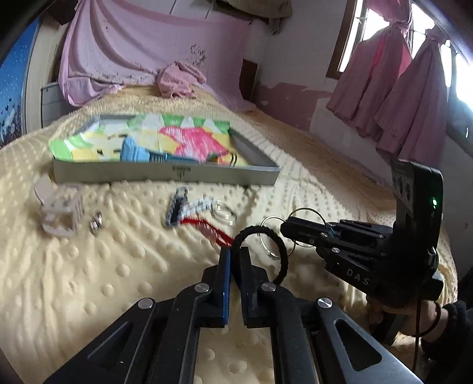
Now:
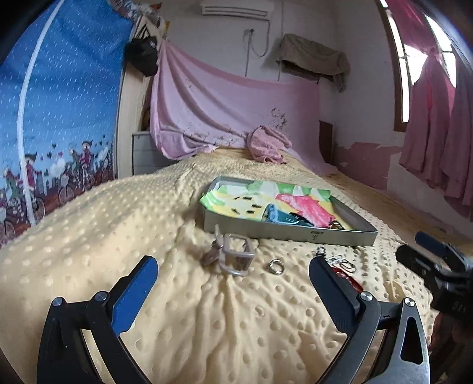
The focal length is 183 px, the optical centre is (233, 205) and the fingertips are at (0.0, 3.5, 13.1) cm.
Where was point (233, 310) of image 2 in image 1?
[46, 285]
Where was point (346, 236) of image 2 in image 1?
[231, 172]
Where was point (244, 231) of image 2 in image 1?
[94, 175]
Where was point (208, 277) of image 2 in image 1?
[38, 243]
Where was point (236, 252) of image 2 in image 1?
[55, 207]
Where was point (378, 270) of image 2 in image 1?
[267, 219]
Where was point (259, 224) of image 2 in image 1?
[106, 164]
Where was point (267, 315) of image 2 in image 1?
[81, 293]
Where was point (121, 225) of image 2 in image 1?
out of view
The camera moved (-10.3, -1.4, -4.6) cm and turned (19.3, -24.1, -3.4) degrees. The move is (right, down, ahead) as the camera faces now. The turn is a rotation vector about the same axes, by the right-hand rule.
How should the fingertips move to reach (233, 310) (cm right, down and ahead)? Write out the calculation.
Same point in image 1: (46, 285)
Lens distortion: too large to triangulate
Estimated depth ≈ 14.2 cm
Right of the camera ≈ 0.0 cm
Down from the camera ≈ 9.2 cm
From the fingertips = (right, down, depth) − fingertips = (0.0, 9.2, 14.2) − (0.0, 3.5, 13.1) = (0.0, 5.7, 1.1) cm
Between the fingers? no
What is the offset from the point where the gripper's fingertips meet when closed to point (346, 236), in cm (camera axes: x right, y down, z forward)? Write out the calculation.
Same point in image 1: (231, 172)
Lens distortion: too large to triangulate
Estimated depth ≈ 27.5 cm
Right of the camera ≈ 19.9 cm
Down from the camera ≈ 5.3 cm
From the fingertips = (right, down, depth) − fingertips = (19.9, 5.3, 27.5) − (0.0, 3.5, 13.1) = (19.9, 1.8, 14.4) cm
Between the fingers? no
